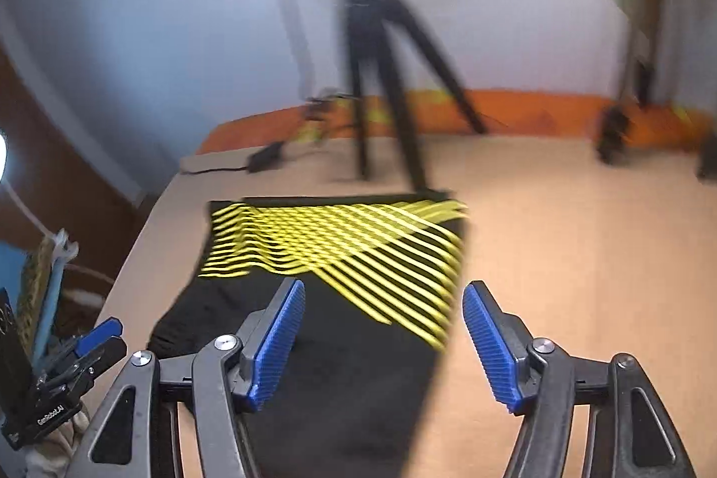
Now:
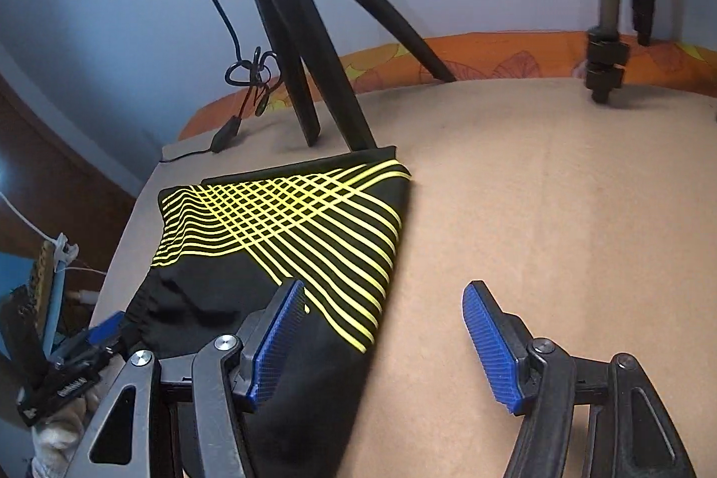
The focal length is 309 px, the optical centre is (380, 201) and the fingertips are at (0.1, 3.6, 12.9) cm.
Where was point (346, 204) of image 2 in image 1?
[413, 236]
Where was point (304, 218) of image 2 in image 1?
[373, 245]
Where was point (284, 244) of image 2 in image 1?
[356, 268]
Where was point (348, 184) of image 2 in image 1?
[415, 217]
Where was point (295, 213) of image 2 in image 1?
[364, 239]
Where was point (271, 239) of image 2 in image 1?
[341, 261]
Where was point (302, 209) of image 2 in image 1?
[371, 236]
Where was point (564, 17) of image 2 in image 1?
[580, 84]
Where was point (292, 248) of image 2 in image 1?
[364, 273]
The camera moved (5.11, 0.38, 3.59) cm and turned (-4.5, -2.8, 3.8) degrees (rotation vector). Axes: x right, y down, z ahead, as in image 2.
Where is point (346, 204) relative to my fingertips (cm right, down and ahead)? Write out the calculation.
Match in image 1: (413, 236)
Lens distortion: small
Corrected for the turn = (413, 236) rotated by (4.5, 2.8, -3.8) degrees = (430, 209)
Shift in x = 430 - 346 = 84 px
Pixels from centre = 430 - 380 = 50 px
Depth = (focal length · move right - pixels from centre · move ahead) / shift = (309 · 5.11 - 50 · 3.59) / 84 = (1578.99 - 179.5) / 84 = 1399.49 / 84 = 16.7 cm
Right of the camera = (x - centre x) · depth / focal length = (346 - 380) · 16.7 / 309 = -1.8 cm
Down from the camera = (y - centre y) · depth / focal length = (204 - 201) · 16.7 / 309 = 0.2 cm
Offset = (right, down, depth) - fingertips = (-1.8, 0.2, 16.7) - (0.1, 3.6, 12.9) = (-1.9, -3.4, 3.8) cm
If I closed now, would that point be between the fingertips? no
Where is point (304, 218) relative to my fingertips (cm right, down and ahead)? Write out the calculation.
Match in image 1: (373, 245)
Lens distortion: small
Corrected for the turn = (373, 245) rotated by (4.5, 2.8, -3.8) degrees = (390, 220)
Shift in x = 390 - 304 = 86 px
Pixels from centre = 390 - 380 = 10 px
Depth = (focal length · move right - pixels from centre · move ahead) / shift = (309 · 5.11 - 10 · 3.59) / 86 = (1578.99 - 35.9) / 86 = 1543.09 / 86 = 17.9 cm
Right of the camera = (x - centre x) · depth / focal length = (304 - 380) · 17.9 / 309 = -4.4 cm
Down from the camera = (y - centre y) · depth / focal length = (218 - 201) · 17.9 / 309 = 1.0 cm
Offset = (right, down, depth) - fingertips = (-4.4, 1.0, 17.9) - (0.1, 3.6, 12.9) = (-4.5, -2.6, 5.0) cm
If I closed now, would that point be between the fingertips? no
